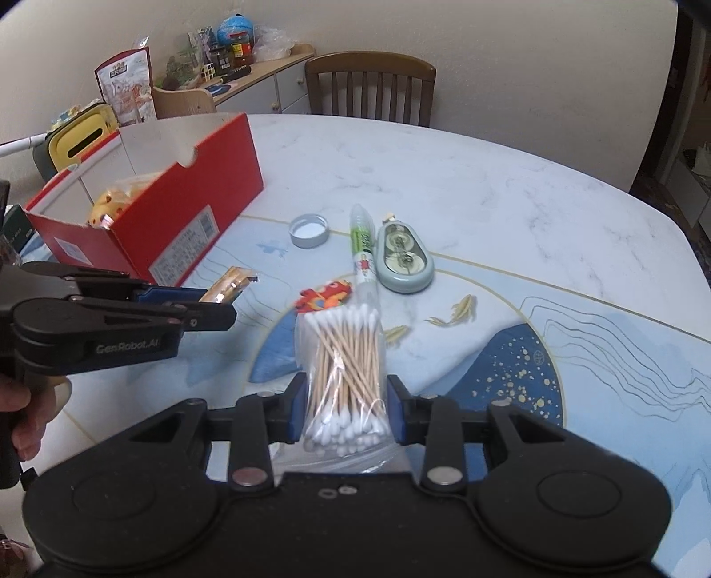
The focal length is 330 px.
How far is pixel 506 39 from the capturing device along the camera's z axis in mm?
708

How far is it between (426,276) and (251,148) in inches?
9.83

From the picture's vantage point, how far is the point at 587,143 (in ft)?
2.801

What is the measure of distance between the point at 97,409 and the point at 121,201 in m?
0.302

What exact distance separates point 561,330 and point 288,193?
0.337m

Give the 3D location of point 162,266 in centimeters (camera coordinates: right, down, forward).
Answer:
(-17.2, -3.5, 27.2)

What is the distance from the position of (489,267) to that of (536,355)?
100 millimetres

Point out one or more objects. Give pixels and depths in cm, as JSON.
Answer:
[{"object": "pale marbled counter", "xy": [489, 200], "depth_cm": 36.2}, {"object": "small orange snack packet", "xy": [231, 285], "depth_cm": 22.3}, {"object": "open red cardboard box", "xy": [178, 222], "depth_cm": 27.7}]

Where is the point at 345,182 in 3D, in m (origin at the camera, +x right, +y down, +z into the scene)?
(-0.003, -0.152, 0.395)

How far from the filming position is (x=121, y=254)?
225 millimetres

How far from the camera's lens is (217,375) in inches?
9.60

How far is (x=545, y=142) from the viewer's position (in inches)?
36.78

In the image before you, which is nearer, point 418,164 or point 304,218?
point 304,218

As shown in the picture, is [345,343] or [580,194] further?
[580,194]

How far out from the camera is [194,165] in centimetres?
27.3

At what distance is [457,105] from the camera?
0.968 meters

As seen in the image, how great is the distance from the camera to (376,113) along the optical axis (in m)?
1.055

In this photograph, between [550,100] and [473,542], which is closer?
[473,542]
